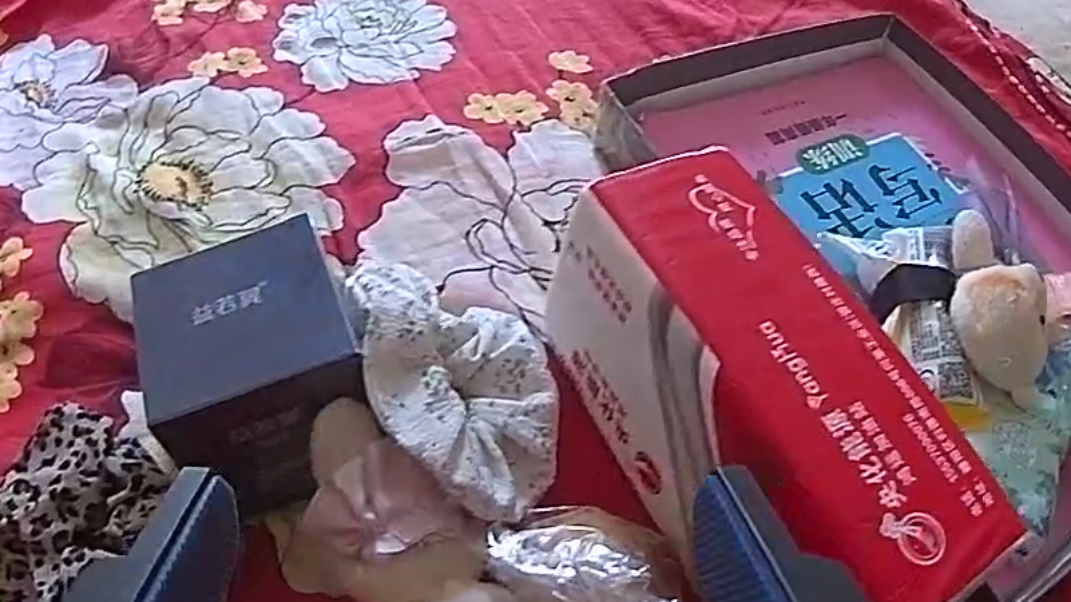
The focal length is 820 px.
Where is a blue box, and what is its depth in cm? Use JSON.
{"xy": [245, 329], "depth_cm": 26.7}
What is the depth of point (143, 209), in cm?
37.6
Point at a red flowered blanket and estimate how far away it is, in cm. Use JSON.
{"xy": [111, 75], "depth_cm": 45.6}
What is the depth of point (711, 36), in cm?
47.0
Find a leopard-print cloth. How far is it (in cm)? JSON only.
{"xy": [80, 491], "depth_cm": 26.5}
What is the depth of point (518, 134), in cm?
40.7
